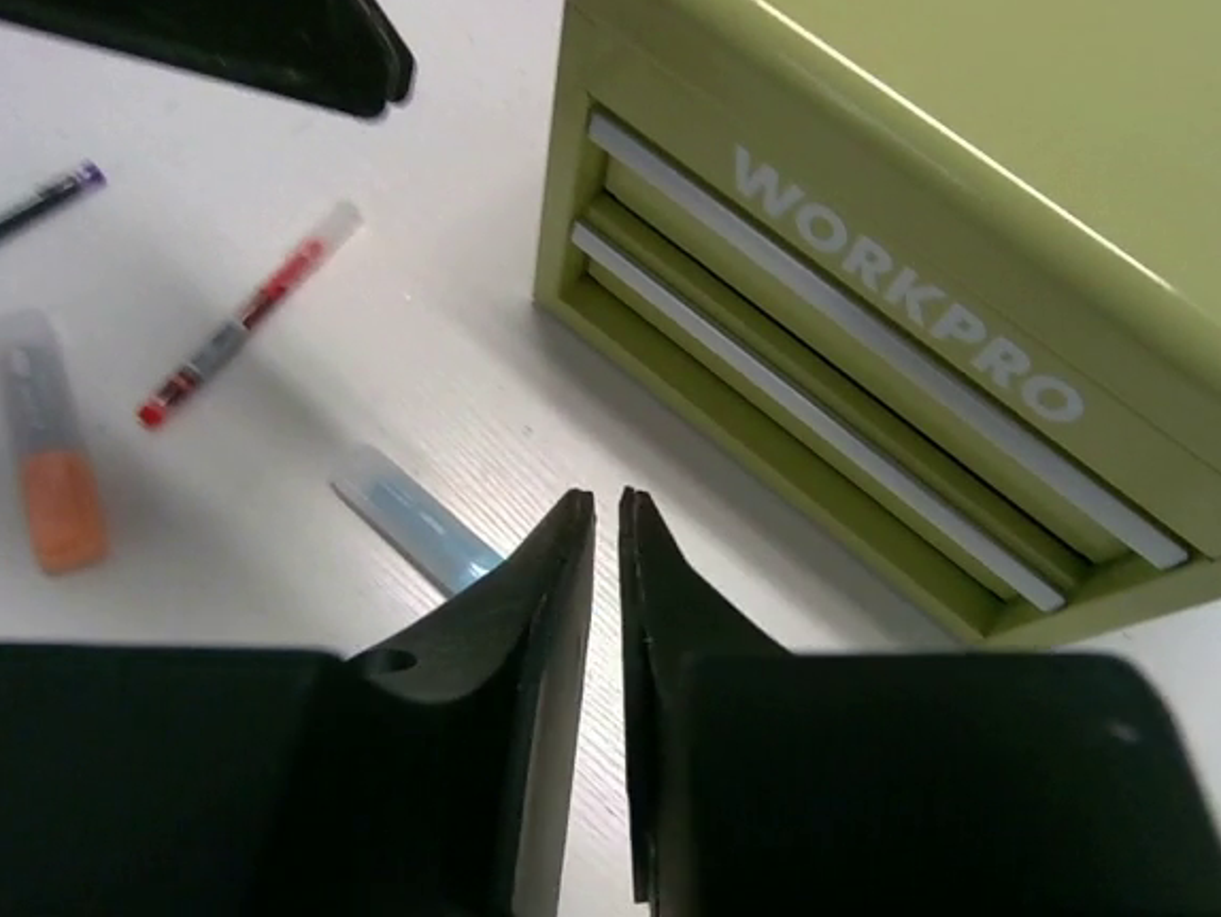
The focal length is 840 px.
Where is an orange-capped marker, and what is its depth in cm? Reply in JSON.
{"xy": [69, 532], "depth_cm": 31.9}
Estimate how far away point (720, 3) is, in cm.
22.6
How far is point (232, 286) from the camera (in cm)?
38.9
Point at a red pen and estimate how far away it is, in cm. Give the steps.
Location: (337, 226)
Endpoints: (144, 425), (354, 208)
Apparent span = sqrt((354 - 144)**2 + (425 - 208)**2) = 302 px
True span ~ 14.2 cm
Distance from the camera = focal length * true span / apparent span = 840 * 14.2 / 302 = 39.5 cm
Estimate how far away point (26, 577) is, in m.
0.32
